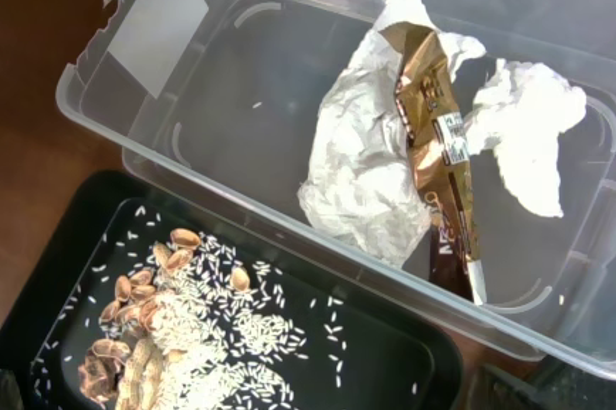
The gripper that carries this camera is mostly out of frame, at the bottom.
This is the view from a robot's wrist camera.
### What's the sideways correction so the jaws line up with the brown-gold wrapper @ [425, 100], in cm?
10.4 centimeters to the right.

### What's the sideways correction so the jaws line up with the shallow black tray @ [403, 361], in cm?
9.6 centimeters to the right.

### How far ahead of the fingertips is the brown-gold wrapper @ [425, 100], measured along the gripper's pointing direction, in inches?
8.1 inches in the pointing direction.

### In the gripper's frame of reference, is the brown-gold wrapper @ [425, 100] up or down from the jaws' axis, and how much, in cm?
You'd move 2.2 centimeters up.

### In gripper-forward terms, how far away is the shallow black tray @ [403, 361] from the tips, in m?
0.146 meters.

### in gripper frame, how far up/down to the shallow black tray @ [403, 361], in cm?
Move the gripper 12.4 centimeters down.

